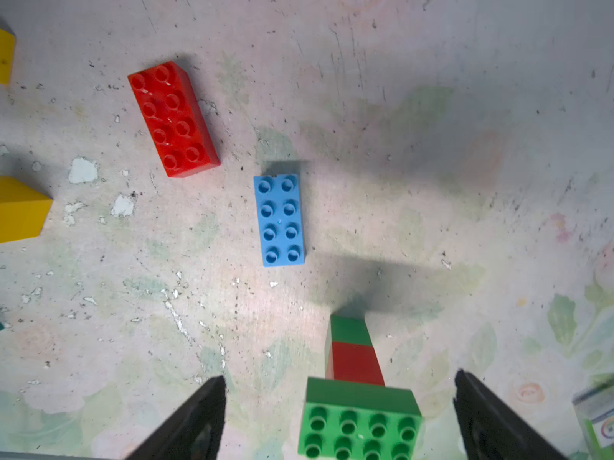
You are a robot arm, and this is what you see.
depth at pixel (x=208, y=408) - 0.086 metres
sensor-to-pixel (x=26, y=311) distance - 0.249 metres
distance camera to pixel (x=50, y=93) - 0.223 metres
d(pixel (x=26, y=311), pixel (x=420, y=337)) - 0.348 metres
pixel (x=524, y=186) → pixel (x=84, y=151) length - 0.362 metres
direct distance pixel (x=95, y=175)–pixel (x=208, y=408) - 0.219 metres
